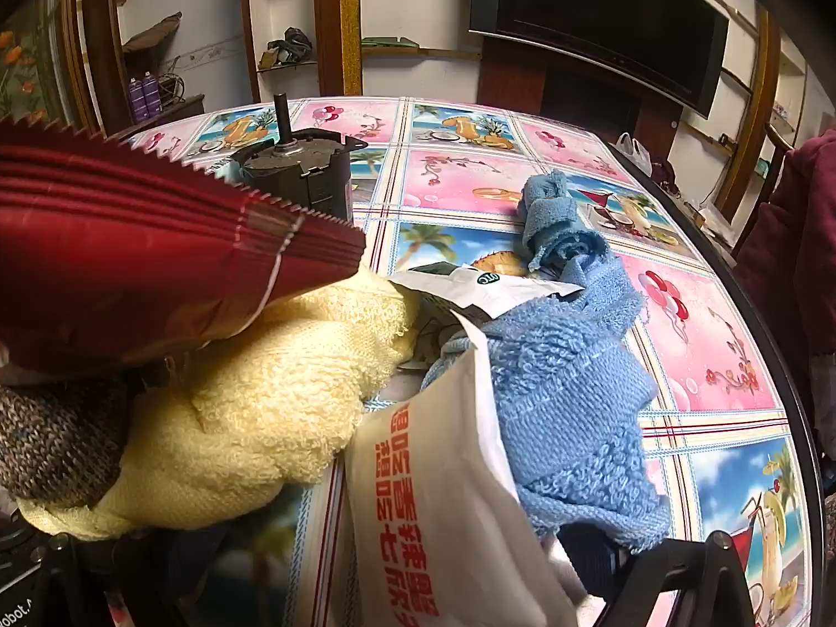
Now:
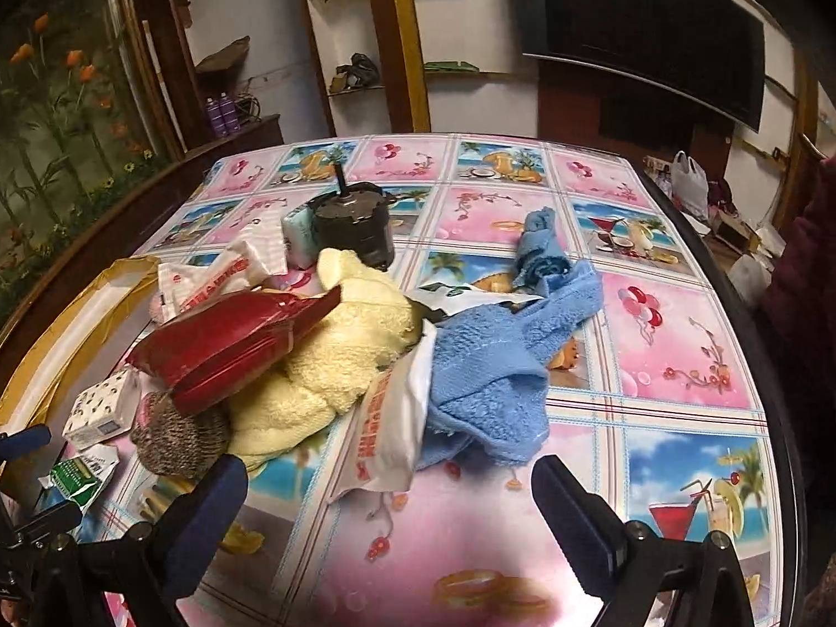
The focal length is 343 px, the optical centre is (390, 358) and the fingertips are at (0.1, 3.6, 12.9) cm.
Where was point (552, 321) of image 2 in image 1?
[619, 320]
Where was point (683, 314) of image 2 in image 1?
[702, 303]
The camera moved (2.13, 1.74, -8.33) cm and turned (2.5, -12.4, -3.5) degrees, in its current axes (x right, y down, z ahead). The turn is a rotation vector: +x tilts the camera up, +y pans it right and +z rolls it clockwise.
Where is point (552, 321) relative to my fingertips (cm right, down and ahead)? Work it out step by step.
Same point in image 1: (619, 320)
Lens distortion: too large to triangulate
Depth by eye ≈ 18.6 cm
Right of the camera ≈ 9.6 cm
Down from the camera ≈ -2.2 cm
From the fingertips = (right, down, depth) − fingertips = (9.6, -2.2, 18.6) − (0.1, 3.6, 12.9) = (9.5, -5.8, 5.7) cm
If I closed now, would that point be between the fingertips? no
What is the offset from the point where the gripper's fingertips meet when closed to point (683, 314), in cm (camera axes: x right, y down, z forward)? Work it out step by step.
Same point in image 1: (702, 303)
Lens distortion: too large to triangulate
Depth by eye ≈ 20.0 cm
Right of the camera ≈ 23.8 cm
Down from the camera ≈ -3.6 cm
From the fingertips = (right, down, depth) − fingertips = (23.8, -3.6, 20.0) − (0.1, 3.6, 12.9) = (23.7, -7.2, 7.1) cm
If I closed now, would that point be between the fingertips? no
